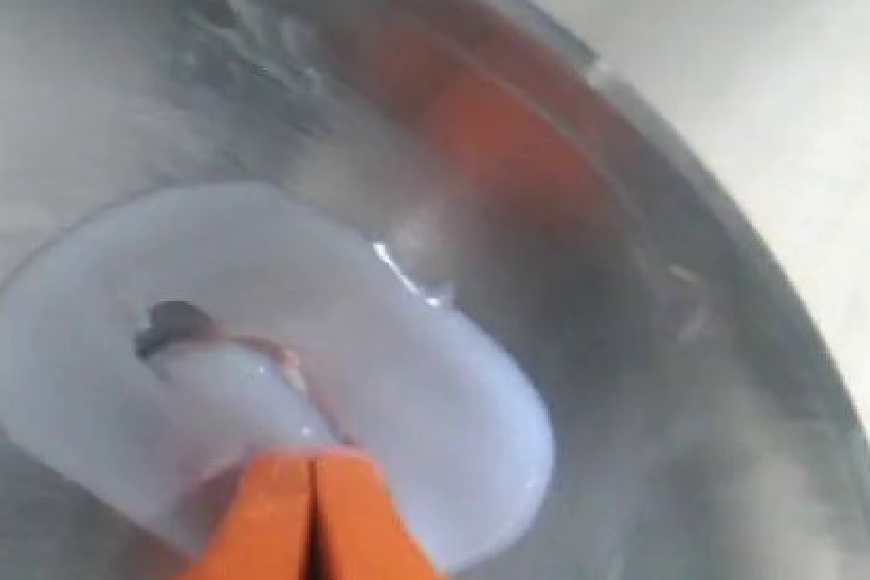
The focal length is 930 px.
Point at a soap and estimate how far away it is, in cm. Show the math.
Location: (76, 349)
Edges: (45, 247), (503, 548)
Size in pixels = √((503 − 45)² + (548 − 247)²) = 548 px
Actual size ≈ 7.1 cm
Depth = focal length × actual size ÷ size in pixels = 930 × 7.1 ÷ 548 = 12.0 cm
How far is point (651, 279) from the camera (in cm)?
12.0
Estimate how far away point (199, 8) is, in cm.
10.2
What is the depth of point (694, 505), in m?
0.124
